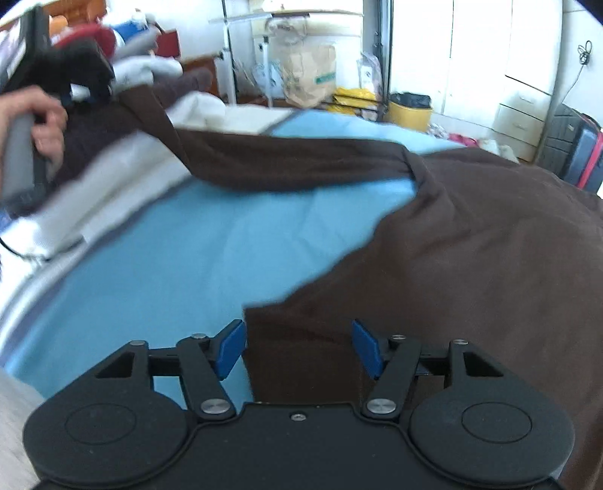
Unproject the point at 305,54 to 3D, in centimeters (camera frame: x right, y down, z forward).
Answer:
(4.5, -105.4, 114.9)

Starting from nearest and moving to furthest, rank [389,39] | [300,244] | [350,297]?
[350,297] < [300,244] < [389,39]

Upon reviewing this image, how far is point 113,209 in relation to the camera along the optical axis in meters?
0.308

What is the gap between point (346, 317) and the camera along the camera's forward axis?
184 millimetres

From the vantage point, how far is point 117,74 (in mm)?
270

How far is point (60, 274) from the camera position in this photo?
0.235 m

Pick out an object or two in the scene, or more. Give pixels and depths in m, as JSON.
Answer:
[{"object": "brown shirt", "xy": [470, 264], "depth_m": 0.202}]

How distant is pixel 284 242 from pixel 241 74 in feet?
5.938

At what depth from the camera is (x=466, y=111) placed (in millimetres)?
1295

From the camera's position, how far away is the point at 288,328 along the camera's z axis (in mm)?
181

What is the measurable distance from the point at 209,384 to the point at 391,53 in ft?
5.609

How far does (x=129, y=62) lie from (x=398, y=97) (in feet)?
4.255

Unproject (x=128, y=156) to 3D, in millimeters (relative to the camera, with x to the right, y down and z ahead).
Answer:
(-233, -147, 321)

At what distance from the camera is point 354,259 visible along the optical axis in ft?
0.712

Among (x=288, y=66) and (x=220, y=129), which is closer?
(x=220, y=129)

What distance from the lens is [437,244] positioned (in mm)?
220

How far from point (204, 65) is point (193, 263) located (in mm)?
1195

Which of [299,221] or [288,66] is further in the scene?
[288,66]
